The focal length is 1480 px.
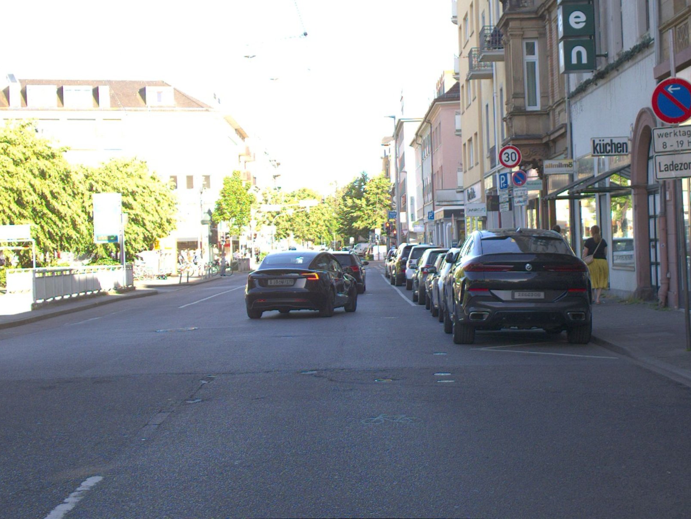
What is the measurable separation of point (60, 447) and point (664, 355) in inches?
379

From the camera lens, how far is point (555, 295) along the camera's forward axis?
20449mm

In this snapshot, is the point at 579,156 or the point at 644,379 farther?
the point at 579,156

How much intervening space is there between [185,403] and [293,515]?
6.16m

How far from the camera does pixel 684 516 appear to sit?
328 inches

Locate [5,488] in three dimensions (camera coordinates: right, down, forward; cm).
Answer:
(-217, 145, 944)

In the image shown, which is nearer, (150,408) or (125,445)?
(125,445)

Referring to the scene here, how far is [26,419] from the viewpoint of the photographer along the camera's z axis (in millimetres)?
13508

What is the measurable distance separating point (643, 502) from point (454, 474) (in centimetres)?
143

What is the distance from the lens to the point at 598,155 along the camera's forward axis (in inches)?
1512

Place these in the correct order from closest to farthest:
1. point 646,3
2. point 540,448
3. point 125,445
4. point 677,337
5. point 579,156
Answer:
point 540,448 < point 125,445 < point 677,337 < point 646,3 < point 579,156

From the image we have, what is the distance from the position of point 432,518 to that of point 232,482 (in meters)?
1.67

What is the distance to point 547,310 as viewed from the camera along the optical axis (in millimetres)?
20545

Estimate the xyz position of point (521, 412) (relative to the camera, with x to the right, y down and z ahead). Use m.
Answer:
(1.56, 1.34, 13.09)

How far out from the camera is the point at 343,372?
17495 mm

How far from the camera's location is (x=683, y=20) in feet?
91.3

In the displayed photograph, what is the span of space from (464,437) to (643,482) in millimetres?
2330

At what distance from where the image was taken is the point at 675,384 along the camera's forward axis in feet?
50.6

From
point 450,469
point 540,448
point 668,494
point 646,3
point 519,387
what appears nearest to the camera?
point 668,494

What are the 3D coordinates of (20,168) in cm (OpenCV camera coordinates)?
(-1516, -419, 6911)

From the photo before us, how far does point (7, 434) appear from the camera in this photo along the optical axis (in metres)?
12.4

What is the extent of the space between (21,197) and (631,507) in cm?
6260

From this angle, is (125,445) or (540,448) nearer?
(540,448)
